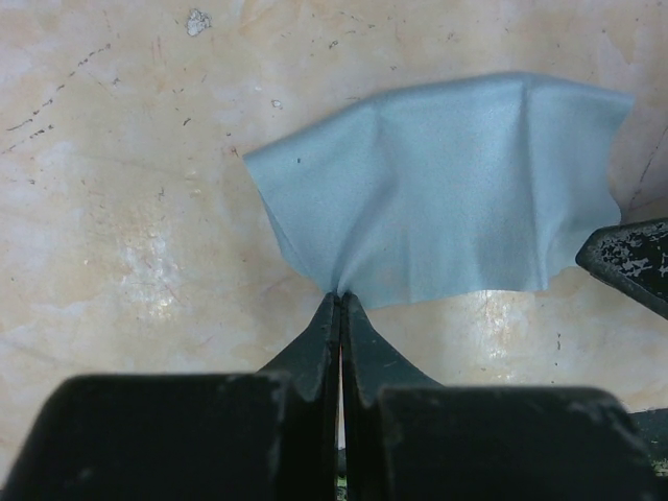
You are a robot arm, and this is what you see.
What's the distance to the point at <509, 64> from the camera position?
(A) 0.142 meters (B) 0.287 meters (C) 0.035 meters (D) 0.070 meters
(A)
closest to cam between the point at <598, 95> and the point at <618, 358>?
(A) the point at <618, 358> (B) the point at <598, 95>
(B)
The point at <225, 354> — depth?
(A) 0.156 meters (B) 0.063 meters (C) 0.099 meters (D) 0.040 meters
(A)
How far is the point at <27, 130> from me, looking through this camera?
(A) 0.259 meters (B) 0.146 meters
(B)
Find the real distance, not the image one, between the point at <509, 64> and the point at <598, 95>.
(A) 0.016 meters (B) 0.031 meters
(B)
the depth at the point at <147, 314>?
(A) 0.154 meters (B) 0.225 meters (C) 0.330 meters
(A)
